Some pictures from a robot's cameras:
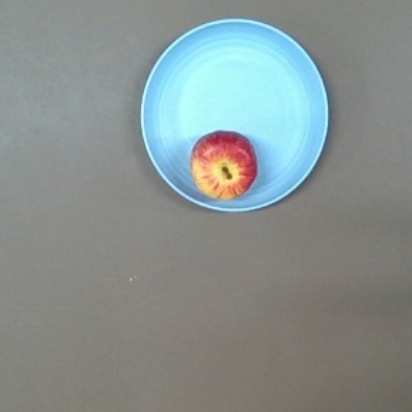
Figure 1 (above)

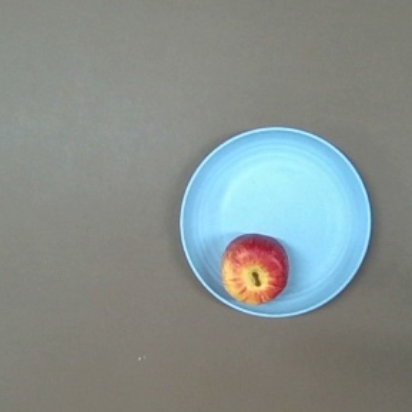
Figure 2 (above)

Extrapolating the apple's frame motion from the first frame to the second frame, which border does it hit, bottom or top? Bottom
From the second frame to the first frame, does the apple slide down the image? No
